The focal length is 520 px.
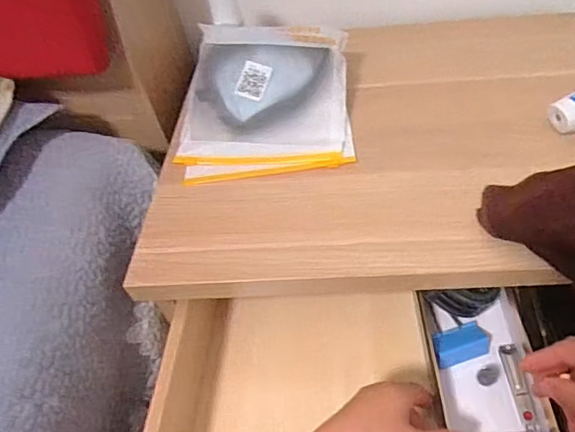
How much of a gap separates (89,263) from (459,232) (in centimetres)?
33.1

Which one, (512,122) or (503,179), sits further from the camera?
(512,122)

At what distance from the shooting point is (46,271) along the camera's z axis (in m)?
0.46

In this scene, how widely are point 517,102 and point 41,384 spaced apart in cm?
51.3

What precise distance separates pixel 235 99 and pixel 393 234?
225mm

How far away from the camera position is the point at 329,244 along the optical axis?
46.9 centimetres

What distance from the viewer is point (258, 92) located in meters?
0.56

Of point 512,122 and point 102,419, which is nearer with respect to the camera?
point 102,419

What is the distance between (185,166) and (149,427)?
25.4cm

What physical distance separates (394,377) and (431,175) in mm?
204

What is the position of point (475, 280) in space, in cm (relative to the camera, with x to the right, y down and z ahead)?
(17.2, 5.9, 45.7)

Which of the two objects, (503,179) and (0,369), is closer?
(0,369)

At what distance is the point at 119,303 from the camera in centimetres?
51.1

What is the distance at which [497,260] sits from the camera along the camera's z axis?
16.64 inches

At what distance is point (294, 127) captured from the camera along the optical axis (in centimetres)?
55.0

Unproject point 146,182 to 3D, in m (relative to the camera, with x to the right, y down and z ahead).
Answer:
(-0.145, -0.034, 0.562)

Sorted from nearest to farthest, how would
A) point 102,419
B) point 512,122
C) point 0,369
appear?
point 0,369, point 102,419, point 512,122

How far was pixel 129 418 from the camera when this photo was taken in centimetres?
50.0

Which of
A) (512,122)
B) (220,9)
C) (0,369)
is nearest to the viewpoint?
(0,369)

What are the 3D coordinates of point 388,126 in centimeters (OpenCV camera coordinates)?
(11.0, -9.6, 54.8)

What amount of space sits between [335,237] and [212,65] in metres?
0.24

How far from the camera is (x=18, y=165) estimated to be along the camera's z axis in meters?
0.53

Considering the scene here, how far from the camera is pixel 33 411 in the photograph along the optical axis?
40.9 centimetres
